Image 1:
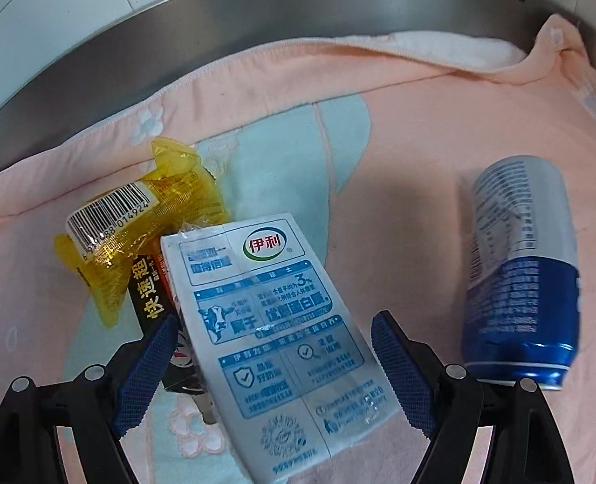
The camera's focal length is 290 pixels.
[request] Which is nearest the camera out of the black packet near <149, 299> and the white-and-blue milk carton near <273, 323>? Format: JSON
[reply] {"answer": "white-and-blue milk carton"}
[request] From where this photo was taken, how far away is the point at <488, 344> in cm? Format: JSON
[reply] {"answer_cm": 9.4}
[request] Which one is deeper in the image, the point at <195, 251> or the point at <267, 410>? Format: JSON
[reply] {"answer": "point at <195, 251>"}
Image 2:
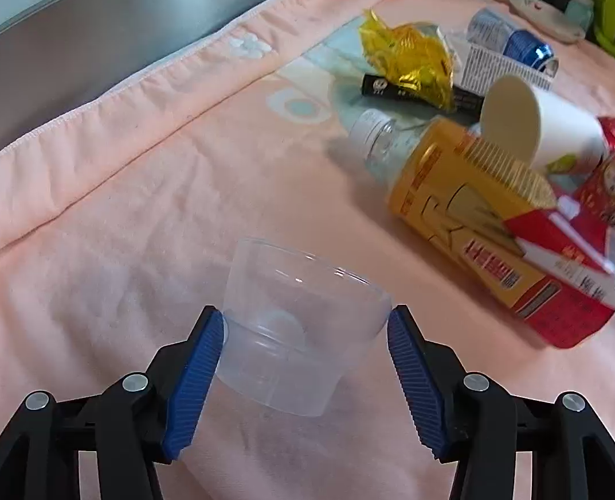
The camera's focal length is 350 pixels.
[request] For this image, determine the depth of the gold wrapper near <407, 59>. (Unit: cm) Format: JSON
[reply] {"answer_cm": 21.5}
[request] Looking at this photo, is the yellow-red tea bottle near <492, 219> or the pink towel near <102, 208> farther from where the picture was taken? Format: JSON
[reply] {"answer": "pink towel"}
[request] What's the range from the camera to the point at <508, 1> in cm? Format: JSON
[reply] {"answer_cm": 49.9}
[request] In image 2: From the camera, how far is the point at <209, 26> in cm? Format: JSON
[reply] {"answer_cm": 28.8}
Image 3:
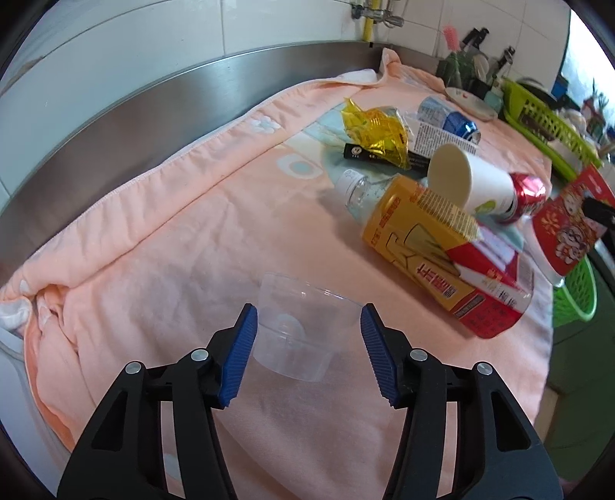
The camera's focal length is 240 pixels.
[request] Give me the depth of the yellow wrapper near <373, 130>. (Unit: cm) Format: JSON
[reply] {"answer_cm": 20.9}
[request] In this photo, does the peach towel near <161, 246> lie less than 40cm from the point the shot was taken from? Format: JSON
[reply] {"answer": true}
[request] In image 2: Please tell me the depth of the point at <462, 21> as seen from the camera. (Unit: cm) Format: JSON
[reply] {"answer_cm": 41.4}
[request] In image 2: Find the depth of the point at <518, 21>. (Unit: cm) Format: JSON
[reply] {"answer_cm": 46.1}
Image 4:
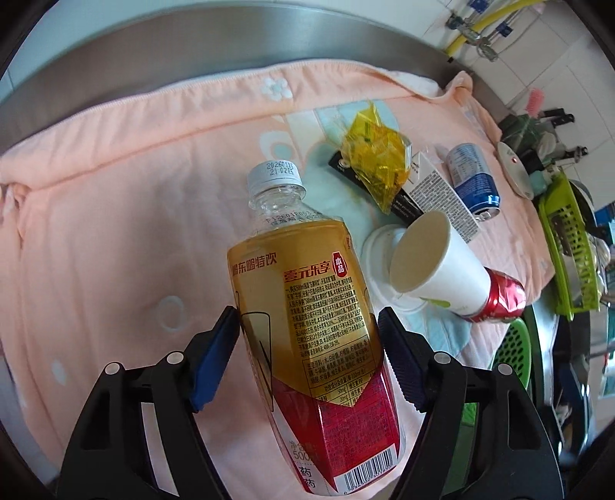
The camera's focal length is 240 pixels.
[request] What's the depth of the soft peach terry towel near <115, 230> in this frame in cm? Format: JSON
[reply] {"answer_cm": 14.6}
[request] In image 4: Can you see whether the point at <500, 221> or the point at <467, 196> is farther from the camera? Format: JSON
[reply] {"answer": "point at <500, 221>"}
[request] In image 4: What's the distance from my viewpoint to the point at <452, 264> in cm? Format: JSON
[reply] {"answer_cm": 14.7}
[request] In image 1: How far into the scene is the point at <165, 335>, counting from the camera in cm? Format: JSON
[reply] {"answer_cm": 9.6}
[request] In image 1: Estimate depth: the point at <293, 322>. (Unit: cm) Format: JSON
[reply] {"answer_cm": 10.4}
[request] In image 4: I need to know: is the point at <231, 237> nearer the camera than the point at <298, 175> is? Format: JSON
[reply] {"answer": false}
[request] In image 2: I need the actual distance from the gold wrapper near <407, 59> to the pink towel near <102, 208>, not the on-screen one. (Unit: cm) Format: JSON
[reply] {"answer_cm": 23.0}
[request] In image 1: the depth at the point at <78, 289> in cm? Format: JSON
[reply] {"answer_cm": 17.4}
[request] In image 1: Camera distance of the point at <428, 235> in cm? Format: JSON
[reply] {"answer_cm": 16.3}
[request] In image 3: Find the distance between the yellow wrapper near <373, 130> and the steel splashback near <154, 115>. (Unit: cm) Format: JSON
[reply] {"answer_cm": 23.8}
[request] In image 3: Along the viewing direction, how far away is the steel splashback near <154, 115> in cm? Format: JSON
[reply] {"answer_cm": 19.0}
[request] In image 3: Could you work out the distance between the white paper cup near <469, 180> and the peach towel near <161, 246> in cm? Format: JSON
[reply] {"answer_cm": 27.6}
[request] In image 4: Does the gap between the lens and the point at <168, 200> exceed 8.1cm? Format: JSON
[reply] {"answer": true}
